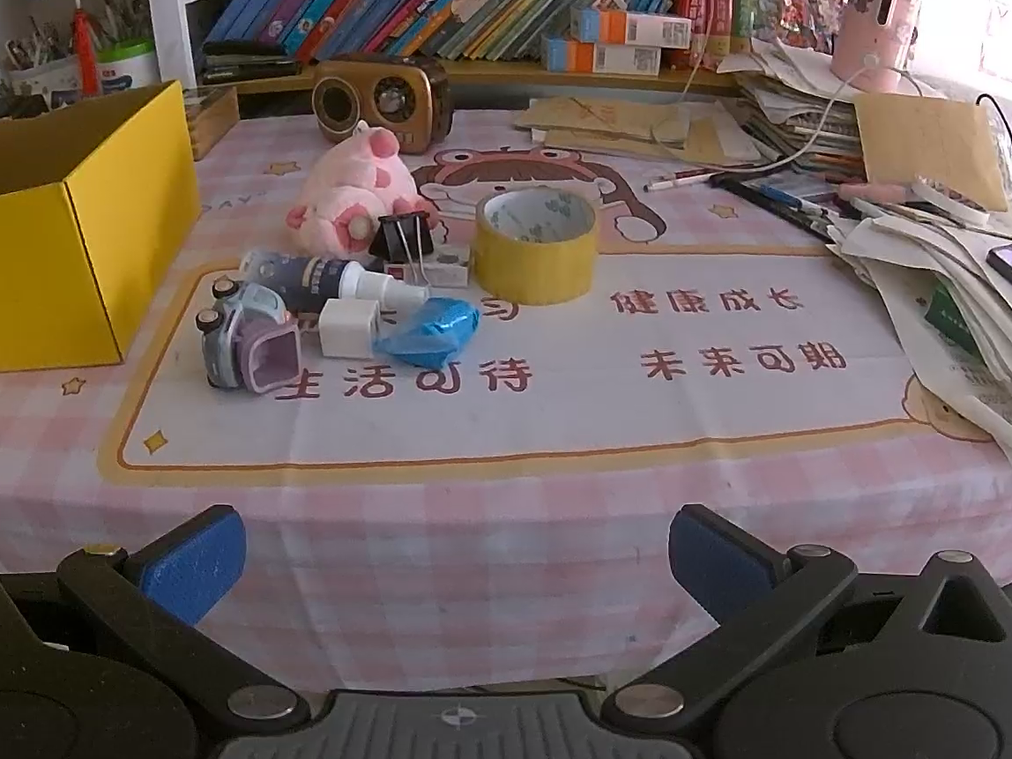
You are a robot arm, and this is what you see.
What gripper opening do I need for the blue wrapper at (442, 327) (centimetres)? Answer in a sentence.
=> The width of the blue wrapper at (442, 327) is 3.0 centimetres.
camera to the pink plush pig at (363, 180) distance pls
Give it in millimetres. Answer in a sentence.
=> From where the picture was taken, the pink plush pig at (363, 180) is about 401 millimetres away.
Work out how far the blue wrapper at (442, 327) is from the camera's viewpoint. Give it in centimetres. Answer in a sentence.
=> The distance between the lens and the blue wrapper at (442, 327) is 33.6 centimetres.
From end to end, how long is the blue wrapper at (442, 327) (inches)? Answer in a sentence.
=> Based on the photo, the length of the blue wrapper at (442, 327) is estimated at 1.8 inches.
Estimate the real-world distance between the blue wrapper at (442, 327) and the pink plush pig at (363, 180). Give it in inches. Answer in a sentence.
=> Between the blue wrapper at (442, 327) and the pink plush pig at (363, 180), the distance is 4.9 inches.
